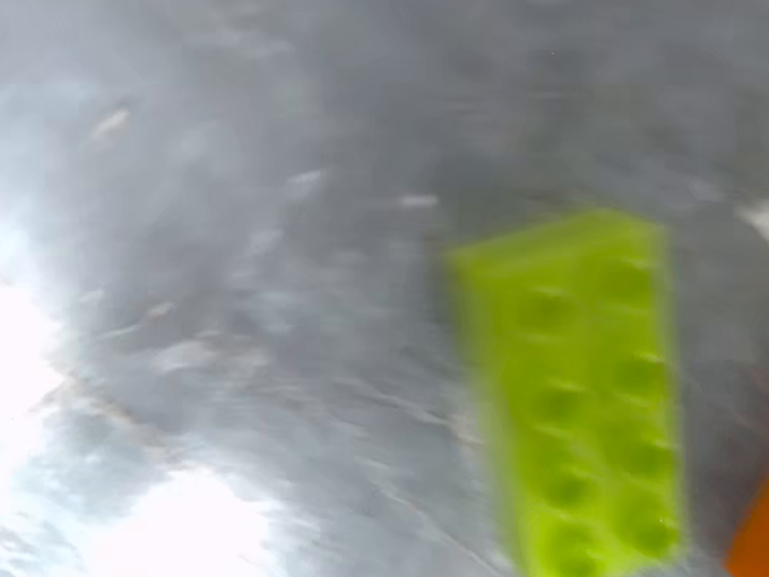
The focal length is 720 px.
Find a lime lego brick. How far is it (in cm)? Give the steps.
Pixel: (561, 286)
Opposite edges: (486, 423), (671, 388)
Span in the image = sqrt((671 - 486)^2 + (423 - 388)^2) = 188 px
Actual span ≈ 3.3 cm
Depth = focal length * actual span / span in the image = 720 * 3.3 / 188 = 12.6 cm
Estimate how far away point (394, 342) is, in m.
0.136
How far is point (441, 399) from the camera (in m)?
0.142
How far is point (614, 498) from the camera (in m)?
0.131
